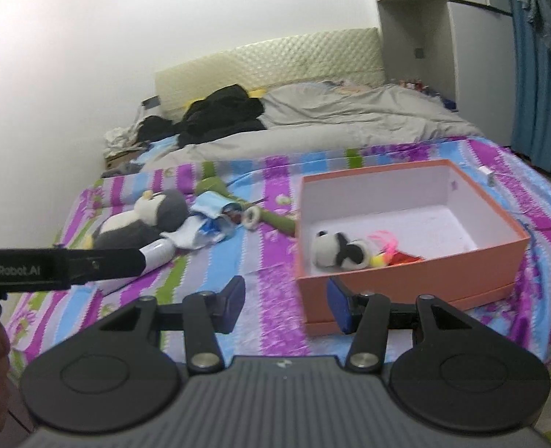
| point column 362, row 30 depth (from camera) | 1.605 metres. |
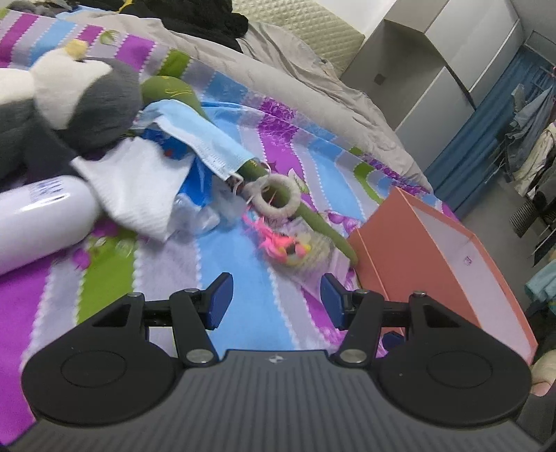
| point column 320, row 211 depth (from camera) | 0.402 metres. |
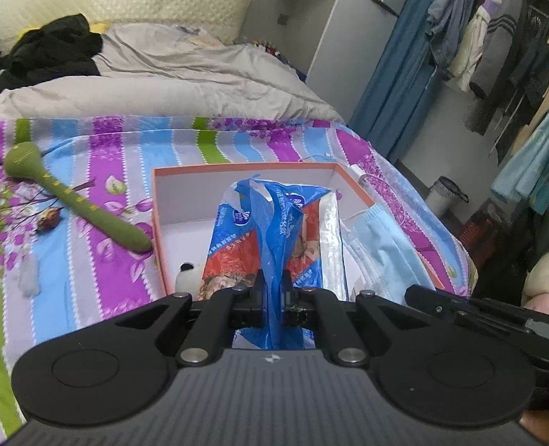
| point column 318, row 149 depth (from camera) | 0.738 metres. |
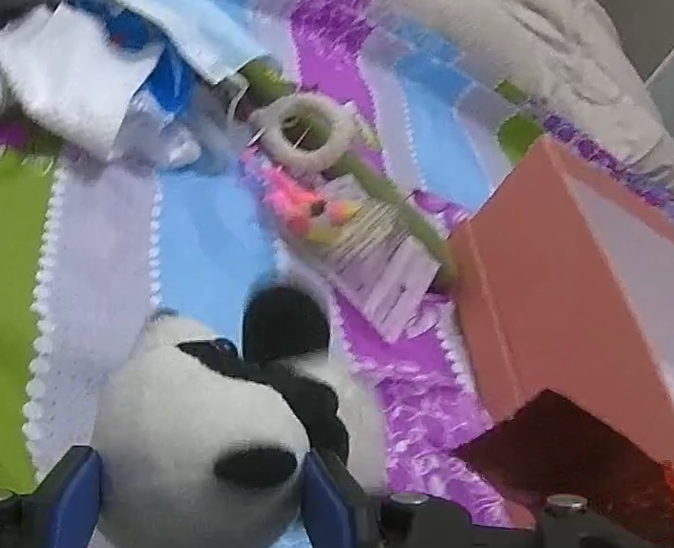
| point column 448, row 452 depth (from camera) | 0.360 metres. |
